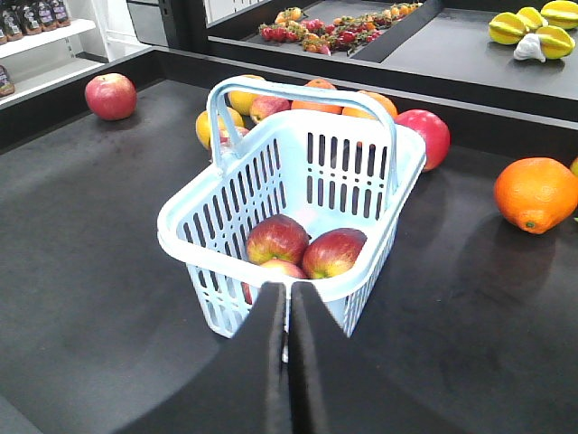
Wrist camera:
<question>the camera and the apples at <298, 252> more than 30 centimetres apart? Yes or no?</question>
<answer>yes</answer>
<question>Could you estimate how far the surface at <442, 51> is from the camera? Measure in centimetres.</question>
<answer>114.2</answer>
<question>Quick one: the surface at <499, 133> or the surface at <349, 191>, which is farther out from the camera?</question>
<answer>surface at <499, 133></answer>
<question>Along the viewing direction, how far away is the surface at <479, 354>? Measure in centimetres.</question>
<answer>45.0</answer>
<question>in the picture how much farther away the surface at <405, 49> is than the surface at <491, 249>
Measure in centimetres.</question>
<answer>60.1</answer>
